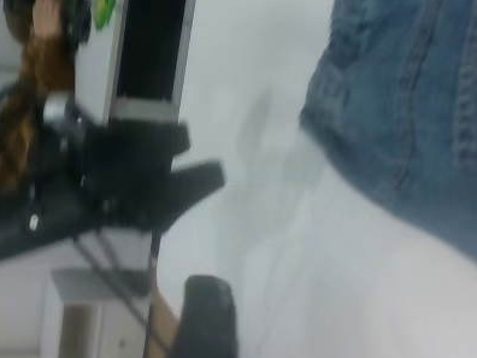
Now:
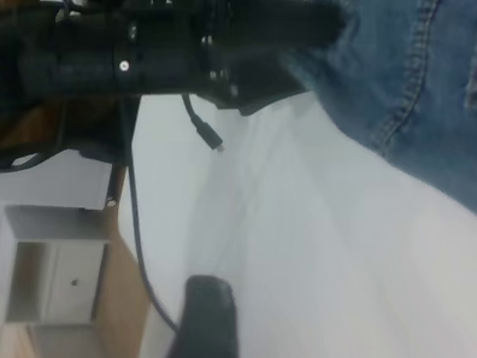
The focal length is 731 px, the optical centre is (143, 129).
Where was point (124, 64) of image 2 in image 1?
moved
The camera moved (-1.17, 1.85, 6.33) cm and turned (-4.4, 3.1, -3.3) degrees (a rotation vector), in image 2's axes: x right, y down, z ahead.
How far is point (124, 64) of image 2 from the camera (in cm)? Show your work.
In image 1: it moved, so can't triangulate
Depth ≈ 43.0 cm
